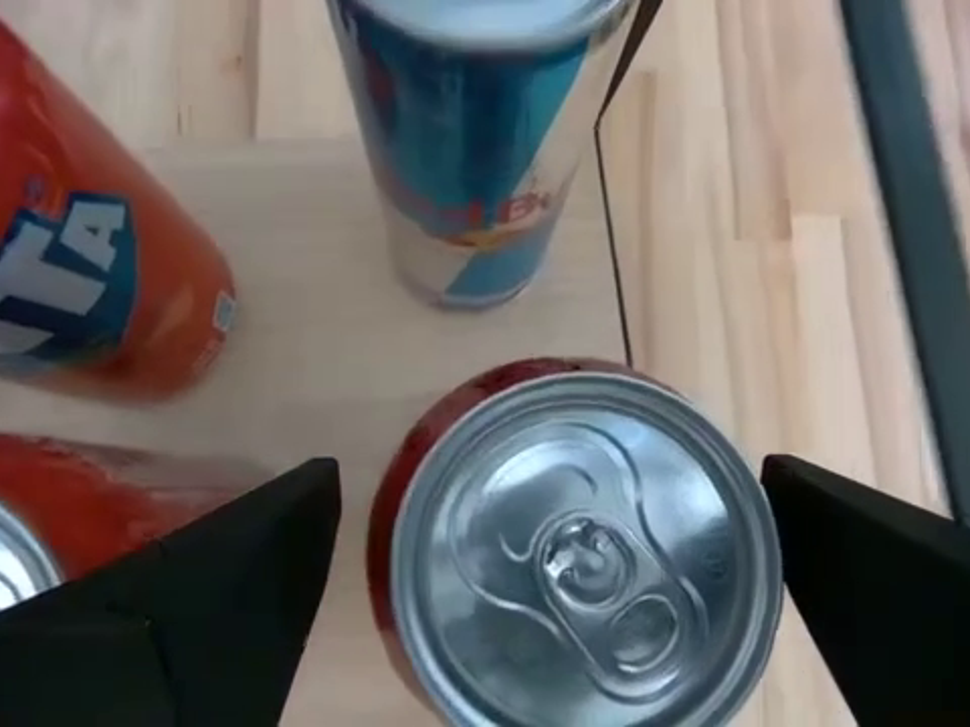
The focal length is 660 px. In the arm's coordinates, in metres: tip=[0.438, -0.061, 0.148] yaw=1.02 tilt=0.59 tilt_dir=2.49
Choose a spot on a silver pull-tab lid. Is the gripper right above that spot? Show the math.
Silver pull-tab lid: at (570, 556)
Where the gripper would land: (560, 477)
Error right in the picture ≈ -0.001 m
Error up in the picture ≈ -0.012 m
Picture right, in the arm's axes = (cos(yaw), sin(yaw)) = (cos(1.02), sin(1.02)) = (0.523, 0.852)
Picture up, in the arm's axes = (-sin(yaw), cos(yaw)) = (-0.852, 0.523)
Move = error right × picture right + error up × picture up = -0.001 × (0.523, 0.852) + (-0.012) × (-0.852, 0.523) = (0.010, -0.007) m
Goal = tip + move = (0.438, -0.061) + (0.010, -0.007) = (0.448, -0.068) m
Length of the move = √(0.010² + (-0.007)²) = 0.012 m
Lined up (within 0.02 m)? 0.012 < 0.02, so yes
